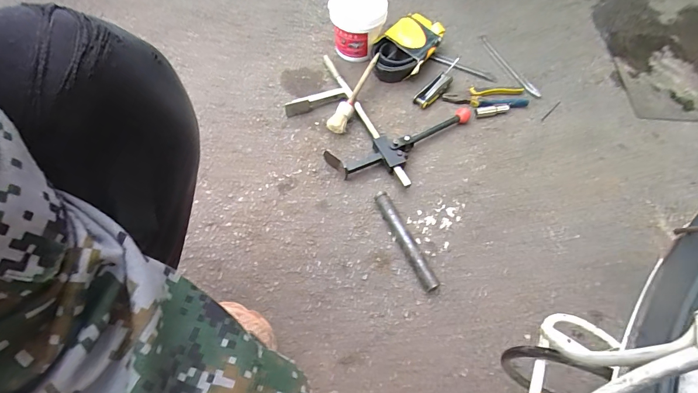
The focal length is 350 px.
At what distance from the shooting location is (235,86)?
0.808 m

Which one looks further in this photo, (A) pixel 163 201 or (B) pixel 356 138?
(B) pixel 356 138

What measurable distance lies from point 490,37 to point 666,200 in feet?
1.769

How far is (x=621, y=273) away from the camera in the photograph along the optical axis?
0.618 m

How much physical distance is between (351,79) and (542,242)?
54.4 cm

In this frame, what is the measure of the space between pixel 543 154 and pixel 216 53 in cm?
79.4

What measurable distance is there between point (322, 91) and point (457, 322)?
55.1 cm

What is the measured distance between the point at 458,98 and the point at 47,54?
29.91 inches

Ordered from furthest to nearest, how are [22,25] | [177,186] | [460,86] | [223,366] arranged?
1. [460,86]
2. [177,186]
3. [223,366]
4. [22,25]

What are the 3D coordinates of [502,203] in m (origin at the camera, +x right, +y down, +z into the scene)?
(0.302, 0.014, 0.682)

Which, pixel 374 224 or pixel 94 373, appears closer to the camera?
pixel 94 373

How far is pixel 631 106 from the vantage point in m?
0.804

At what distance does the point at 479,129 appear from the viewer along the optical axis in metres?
0.771

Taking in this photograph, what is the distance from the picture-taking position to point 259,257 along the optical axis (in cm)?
62.6

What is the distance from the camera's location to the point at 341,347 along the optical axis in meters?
0.562

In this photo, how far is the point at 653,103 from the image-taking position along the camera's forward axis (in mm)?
805

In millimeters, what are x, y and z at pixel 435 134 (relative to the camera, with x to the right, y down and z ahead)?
(191, -137, 762)

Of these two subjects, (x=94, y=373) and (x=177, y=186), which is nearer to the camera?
(x=94, y=373)

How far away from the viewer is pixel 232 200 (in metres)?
0.675

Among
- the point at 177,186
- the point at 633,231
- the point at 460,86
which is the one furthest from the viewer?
the point at 460,86

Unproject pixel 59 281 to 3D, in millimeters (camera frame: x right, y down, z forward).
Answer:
(-148, 43, 177)

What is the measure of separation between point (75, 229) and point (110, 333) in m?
0.065

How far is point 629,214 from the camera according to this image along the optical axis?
675 mm
